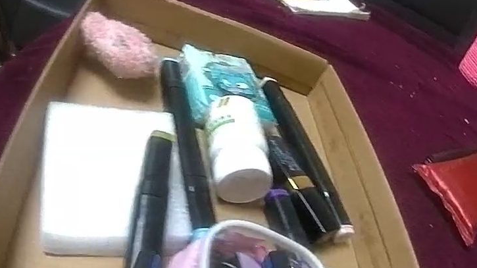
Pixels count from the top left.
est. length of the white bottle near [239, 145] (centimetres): 6.2
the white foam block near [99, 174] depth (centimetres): 18.6
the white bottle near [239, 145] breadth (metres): 0.033
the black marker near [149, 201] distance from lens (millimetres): 170
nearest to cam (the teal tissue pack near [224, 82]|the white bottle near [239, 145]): white bottle
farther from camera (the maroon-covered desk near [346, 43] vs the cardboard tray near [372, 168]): maroon-covered desk
